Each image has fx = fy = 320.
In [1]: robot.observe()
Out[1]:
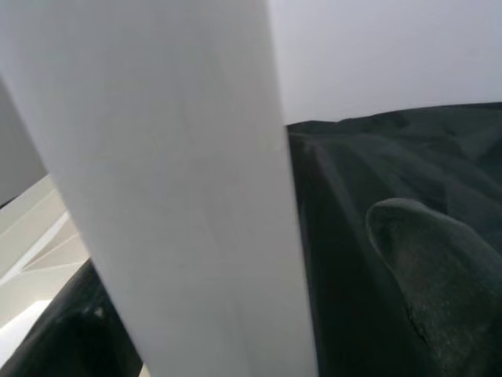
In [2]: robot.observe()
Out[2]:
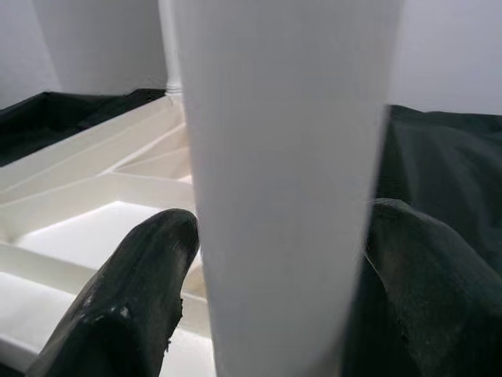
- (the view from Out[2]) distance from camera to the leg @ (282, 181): 6 cm
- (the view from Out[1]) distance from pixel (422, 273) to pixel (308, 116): 44 cm
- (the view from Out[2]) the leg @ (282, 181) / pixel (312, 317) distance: 3 cm
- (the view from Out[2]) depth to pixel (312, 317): 7 cm
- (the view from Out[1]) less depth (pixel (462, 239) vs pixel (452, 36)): Pixel (462, 239)
